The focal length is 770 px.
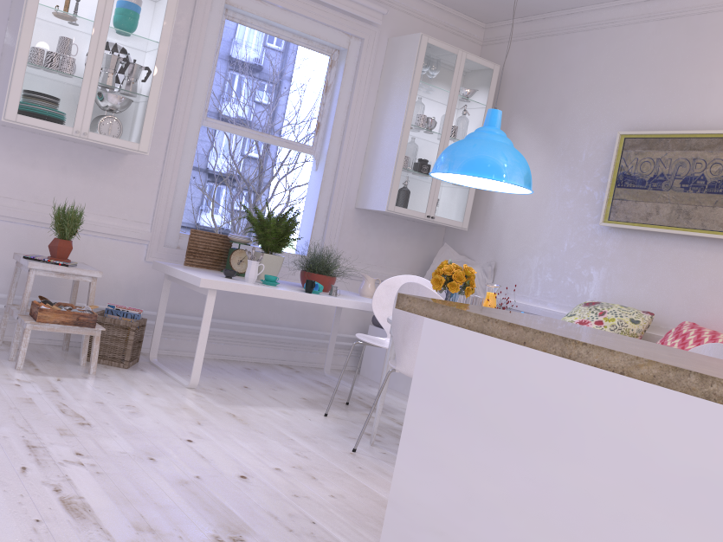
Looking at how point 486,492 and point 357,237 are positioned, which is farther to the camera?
point 357,237

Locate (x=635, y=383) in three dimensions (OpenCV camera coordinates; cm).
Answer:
(55, 23, 156)

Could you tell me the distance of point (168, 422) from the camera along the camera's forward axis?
3.46 meters

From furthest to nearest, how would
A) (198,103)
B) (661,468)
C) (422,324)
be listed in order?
(198,103) > (422,324) > (661,468)

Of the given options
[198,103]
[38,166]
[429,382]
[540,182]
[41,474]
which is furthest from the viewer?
[540,182]

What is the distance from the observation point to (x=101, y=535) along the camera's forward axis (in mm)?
2184

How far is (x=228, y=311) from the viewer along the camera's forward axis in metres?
5.35

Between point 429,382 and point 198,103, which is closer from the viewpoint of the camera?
point 429,382

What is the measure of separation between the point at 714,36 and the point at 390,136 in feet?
7.15

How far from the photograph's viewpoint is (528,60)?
591 centimetres

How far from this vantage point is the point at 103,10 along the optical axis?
13.7ft

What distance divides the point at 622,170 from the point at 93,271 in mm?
3345

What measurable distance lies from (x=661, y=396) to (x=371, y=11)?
4624 millimetres

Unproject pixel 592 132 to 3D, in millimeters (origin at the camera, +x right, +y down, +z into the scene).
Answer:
(1595, -961, 5341)

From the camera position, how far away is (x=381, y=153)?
567 cm

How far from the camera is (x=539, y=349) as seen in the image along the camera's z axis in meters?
1.77

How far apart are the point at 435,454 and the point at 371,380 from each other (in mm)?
3720

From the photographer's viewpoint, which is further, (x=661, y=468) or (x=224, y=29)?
(x=224, y=29)

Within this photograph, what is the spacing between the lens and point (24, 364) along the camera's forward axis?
3.98 metres

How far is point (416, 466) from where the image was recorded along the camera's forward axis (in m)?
2.03

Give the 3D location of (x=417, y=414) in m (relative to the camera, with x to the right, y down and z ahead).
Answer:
(0.15, 0.38, 2.06)

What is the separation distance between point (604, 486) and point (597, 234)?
3829mm

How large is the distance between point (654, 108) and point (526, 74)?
3.98 ft
